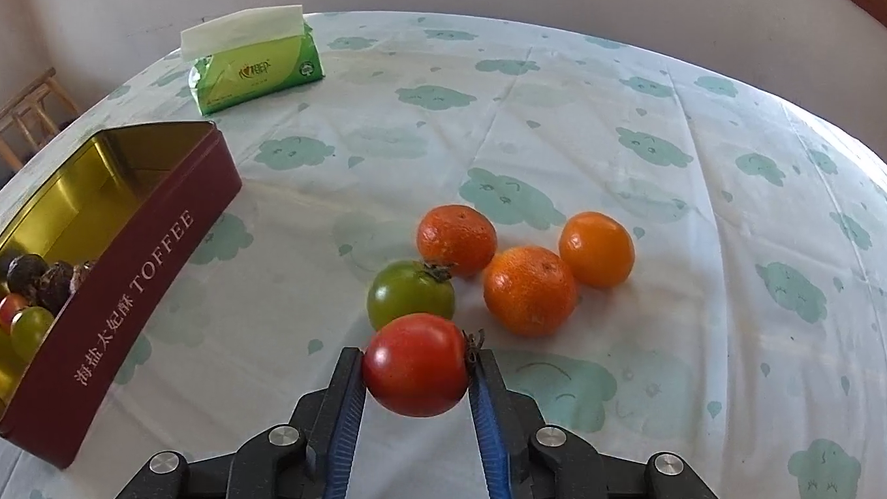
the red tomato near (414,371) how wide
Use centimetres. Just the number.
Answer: 2.9
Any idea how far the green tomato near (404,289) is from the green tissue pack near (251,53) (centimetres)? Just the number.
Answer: 31.6
